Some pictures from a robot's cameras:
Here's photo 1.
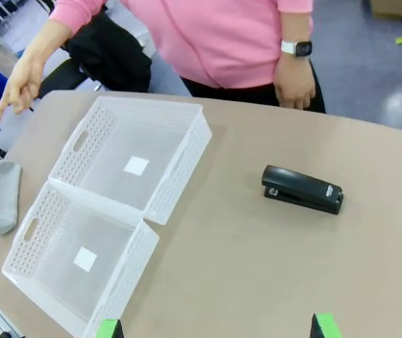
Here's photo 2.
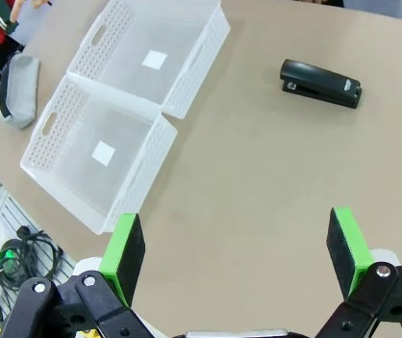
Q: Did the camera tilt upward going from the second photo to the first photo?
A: yes
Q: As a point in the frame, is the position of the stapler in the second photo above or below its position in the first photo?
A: above
